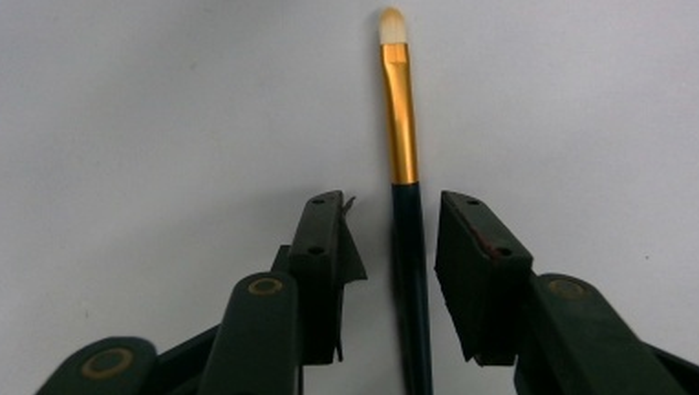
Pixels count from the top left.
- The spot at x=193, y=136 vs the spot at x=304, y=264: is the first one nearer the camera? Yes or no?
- No.
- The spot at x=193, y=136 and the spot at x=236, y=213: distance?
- 2.3 centimetres.
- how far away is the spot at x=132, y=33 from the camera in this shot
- 9.8 centimetres.
